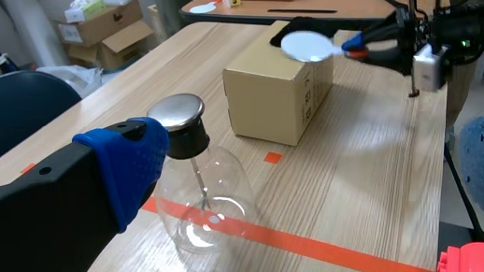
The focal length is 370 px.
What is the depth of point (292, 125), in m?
0.47
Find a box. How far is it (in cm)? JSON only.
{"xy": [276, 93], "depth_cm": 45.4}
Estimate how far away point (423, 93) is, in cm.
57.3
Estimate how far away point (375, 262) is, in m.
0.35
